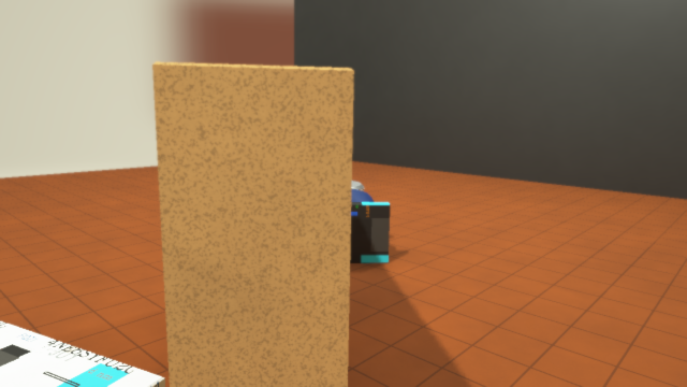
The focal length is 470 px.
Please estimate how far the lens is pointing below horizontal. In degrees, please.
approximately 10 degrees
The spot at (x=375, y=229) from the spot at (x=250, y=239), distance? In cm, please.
approximately 29 cm
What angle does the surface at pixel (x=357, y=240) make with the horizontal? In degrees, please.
approximately 90 degrees
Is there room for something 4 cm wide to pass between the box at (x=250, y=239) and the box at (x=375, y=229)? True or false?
true
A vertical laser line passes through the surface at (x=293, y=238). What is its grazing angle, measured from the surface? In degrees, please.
approximately 0 degrees
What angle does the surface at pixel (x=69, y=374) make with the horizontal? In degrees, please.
approximately 0 degrees
